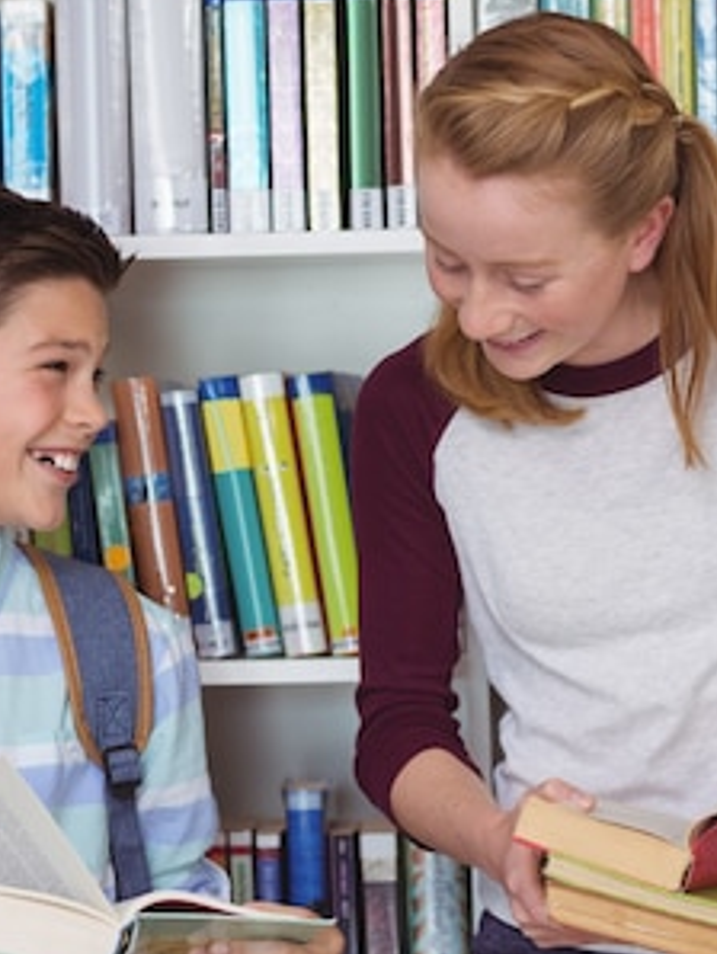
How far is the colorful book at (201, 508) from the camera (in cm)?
247.7
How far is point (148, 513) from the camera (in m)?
2.465
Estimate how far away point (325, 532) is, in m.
2.480
